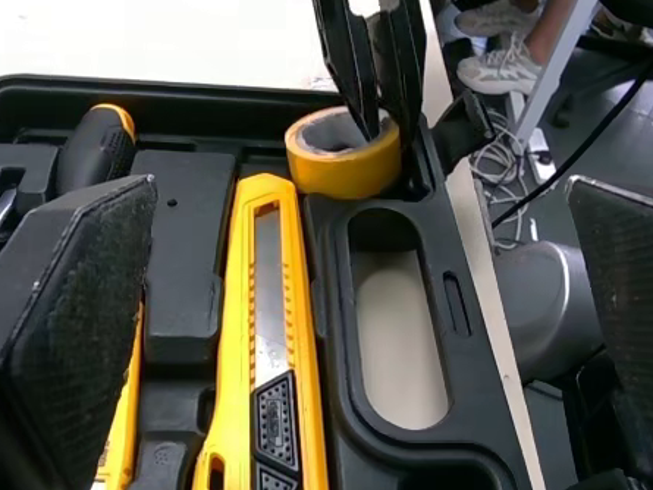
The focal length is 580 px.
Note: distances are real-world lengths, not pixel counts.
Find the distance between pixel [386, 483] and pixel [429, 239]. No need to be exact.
8cm
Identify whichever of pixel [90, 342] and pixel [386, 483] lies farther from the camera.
pixel [386, 483]
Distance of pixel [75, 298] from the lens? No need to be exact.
7cm
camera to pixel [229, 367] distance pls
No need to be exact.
17cm
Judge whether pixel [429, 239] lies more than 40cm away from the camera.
no
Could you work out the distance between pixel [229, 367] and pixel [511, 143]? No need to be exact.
133cm
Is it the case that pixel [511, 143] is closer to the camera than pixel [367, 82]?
no
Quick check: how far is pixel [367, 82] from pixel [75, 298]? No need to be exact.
17cm
